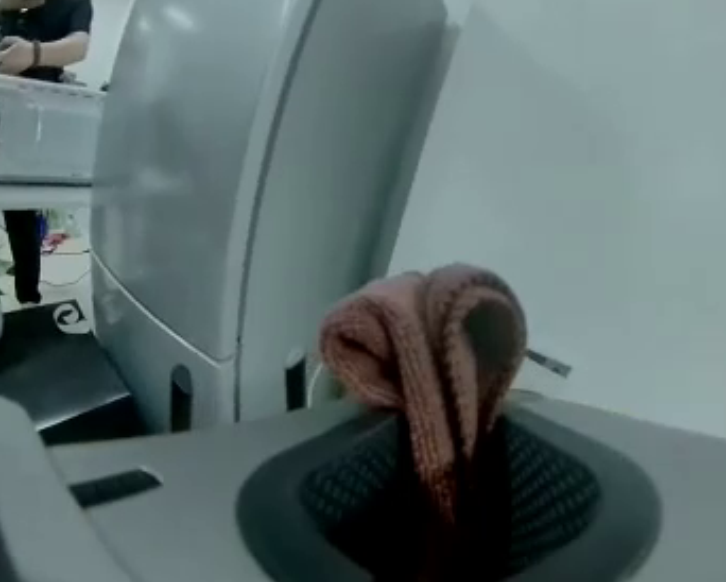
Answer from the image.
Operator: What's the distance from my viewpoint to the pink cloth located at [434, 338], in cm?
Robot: 8.7 cm
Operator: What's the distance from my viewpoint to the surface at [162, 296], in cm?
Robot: 55.0 cm
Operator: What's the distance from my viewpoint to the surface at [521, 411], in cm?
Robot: 8.6 cm
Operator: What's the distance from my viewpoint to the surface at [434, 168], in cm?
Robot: 55.8 cm
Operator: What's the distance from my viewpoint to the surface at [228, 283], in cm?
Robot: 47.4 cm
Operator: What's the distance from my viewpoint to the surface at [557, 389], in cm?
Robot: 48.5 cm
